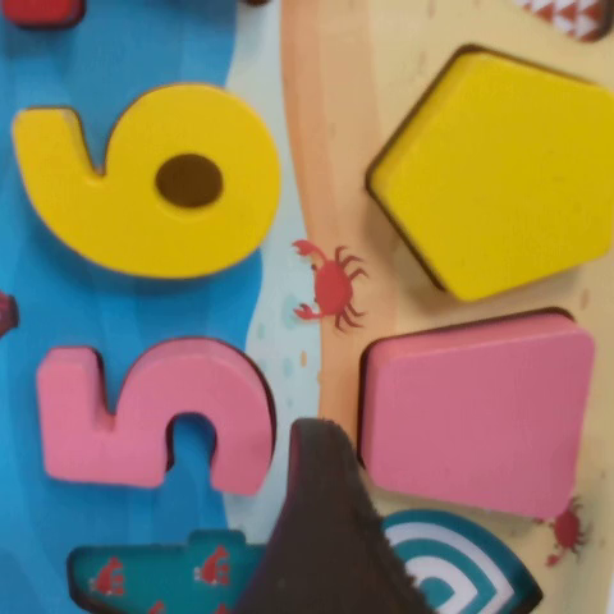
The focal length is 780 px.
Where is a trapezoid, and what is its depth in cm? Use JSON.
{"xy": [472, 412], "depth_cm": 12.4}
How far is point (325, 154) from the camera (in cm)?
11.9
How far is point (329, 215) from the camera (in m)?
0.12
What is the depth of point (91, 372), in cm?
12.8
